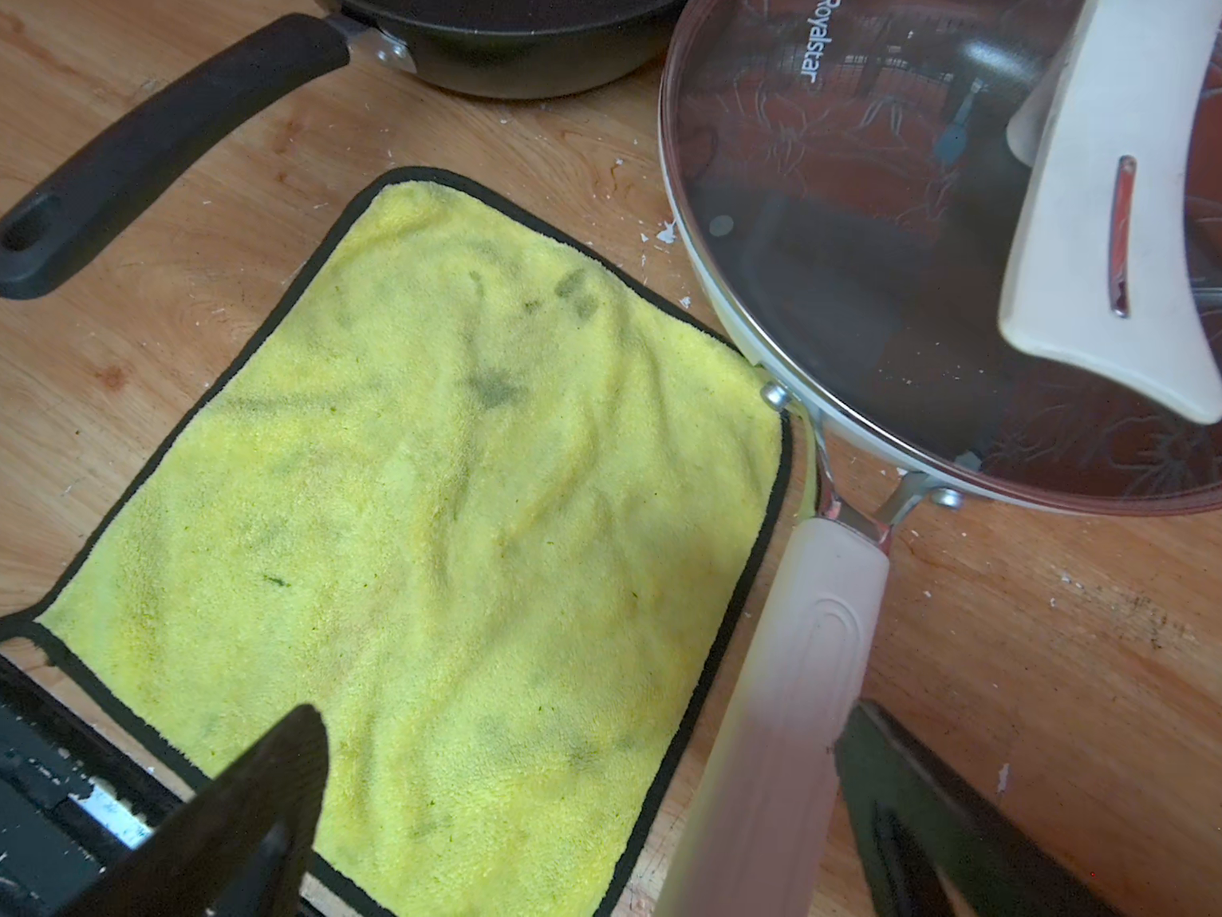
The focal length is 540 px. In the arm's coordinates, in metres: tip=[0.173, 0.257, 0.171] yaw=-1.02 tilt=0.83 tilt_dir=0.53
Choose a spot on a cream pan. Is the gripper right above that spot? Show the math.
Cream pan: pixel (791, 663)
Where the gripper would land: (581, 682)
Error right in the picture ~ 0.058 m
Error up in the picture ~ 0.010 m
Picture right, in the arm's axes = (cos(yaw), sin(yaw)) = (cos(-1.02), sin(-1.02)) = (0.523, -0.852)
Picture up, in the arm's axes = (-sin(yaw), cos(yaw)) = (0.852, 0.523)
Move = error right * picture right + error up * picture up = 0.058 * (0.523, -0.852) + 0.010 * (0.852, 0.523) = (0.039, -0.044) m
New position = tip + move = (0.173, 0.257) + (0.039, -0.044) = (0.212, 0.213) m
Length of the move = sqrt(0.039**2 + (-0.044)**2) = 0.059 m
Lined up (within 0.02 m)? 0.059 >= 0.02, so no
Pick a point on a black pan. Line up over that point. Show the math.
Black pan: pixel (169, 143)
Where the gripper would land: (581, 682)
Error right in the picture ~ -0.167 m
Error up in the picture ~ 0.185 m
Picture right, in the arm's axes = (cos(yaw), sin(yaw)) = (cos(-1.02), sin(-1.02)) = (0.523, -0.852)
Picture up, in the arm's axes = (-sin(yaw), cos(yaw)) = (0.852, 0.523)
Move = error right * picture right + error up * picture up = -0.167 * (0.523, -0.852) + 0.185 * (0.852, 0.523) = (0.070, 0.239) m
New position = tip + move = (0.173, 0.257) + (0.070, 0.239) = (0.243, 0.496) m
Length of the move = sqrt(0.070**2 + 0.239**2) = 0.249 m
Lined up already (within 0.02 m)? 0.249 >= 0.02, so no
